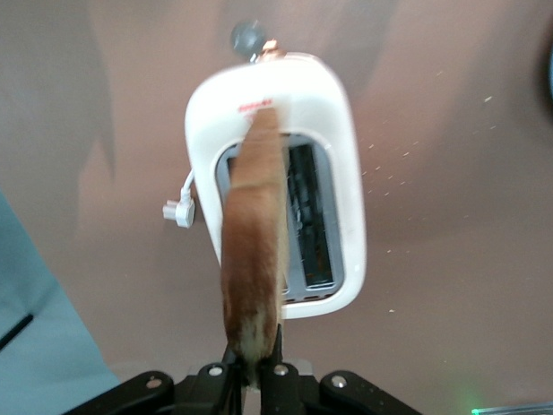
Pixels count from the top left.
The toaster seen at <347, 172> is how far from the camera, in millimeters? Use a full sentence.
From the viewpoint of this photo, the toaster seen at <347, 172> is 258mm away.

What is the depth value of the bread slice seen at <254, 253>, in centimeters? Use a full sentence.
The distance between the lens and the bread slice seen at <254, 253> is 11.3cm.

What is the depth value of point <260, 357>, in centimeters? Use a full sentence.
From where the picture was taken, point <260, 357> is about 12.4cm away.

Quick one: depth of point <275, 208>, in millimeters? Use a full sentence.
The range from the camera to point <275, 208> is 117mm.

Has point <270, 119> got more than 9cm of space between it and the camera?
yep

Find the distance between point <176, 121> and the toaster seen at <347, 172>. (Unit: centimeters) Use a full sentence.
From point <176, 121> to the toaster seen at <347, 172> it is 24.4cm.

